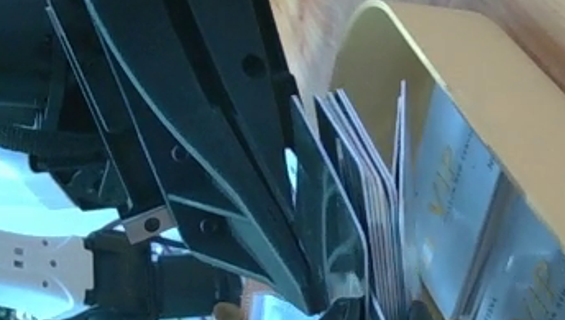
[request] Tell me the distance from the viewpoint to pixel x=4, y=261. No need to be exact.
[reply] 23 in
[request] am i right that pixel x=503, y=9 is further from camera than pixel x=56, y=189
Reply YES or NO.
[reply] NO
[request] From the camera's viewpoint, is pixel x=534, y=186 closer in than pixel x=505, y=215? Reply YES or NO.
[reply] YES
